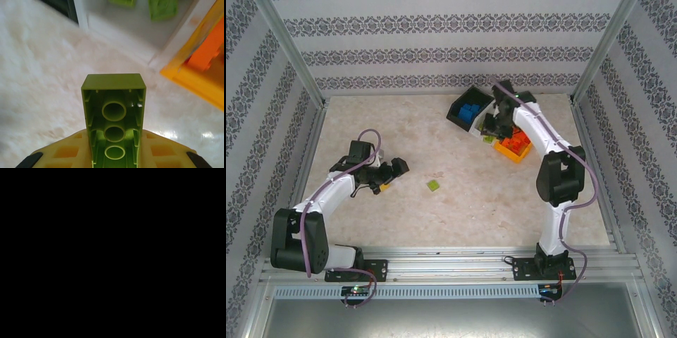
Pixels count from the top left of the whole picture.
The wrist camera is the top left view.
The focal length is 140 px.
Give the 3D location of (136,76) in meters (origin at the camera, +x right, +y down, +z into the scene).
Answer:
(0.015, -0.006, 0.085)

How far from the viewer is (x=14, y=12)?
24.8cm

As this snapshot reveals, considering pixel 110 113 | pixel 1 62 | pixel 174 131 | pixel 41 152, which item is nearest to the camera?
pixel 41 152

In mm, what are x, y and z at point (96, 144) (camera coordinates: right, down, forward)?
(-12, 42, 99)

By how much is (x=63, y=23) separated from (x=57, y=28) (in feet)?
0.047

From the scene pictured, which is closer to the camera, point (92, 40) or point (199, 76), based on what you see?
point (199, 76)

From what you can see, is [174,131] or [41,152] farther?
[174,131]

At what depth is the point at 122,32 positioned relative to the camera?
160 millimetres

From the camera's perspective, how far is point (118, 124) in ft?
0.277

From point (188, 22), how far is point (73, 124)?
0.817ft

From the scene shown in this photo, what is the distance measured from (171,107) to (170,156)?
6.15 inches

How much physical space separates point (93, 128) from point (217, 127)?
0.197 m

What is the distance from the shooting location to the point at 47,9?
0.747 ft

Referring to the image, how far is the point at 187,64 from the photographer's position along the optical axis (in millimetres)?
155

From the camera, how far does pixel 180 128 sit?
0.689 feet

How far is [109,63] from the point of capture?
21.8 cm

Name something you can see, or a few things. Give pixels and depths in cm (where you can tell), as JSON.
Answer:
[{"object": "long lime green lego", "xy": [113, 105]}, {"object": "white container", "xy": [140, 35], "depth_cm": 19.3}]

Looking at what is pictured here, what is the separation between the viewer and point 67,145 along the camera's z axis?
7.0 centimetres
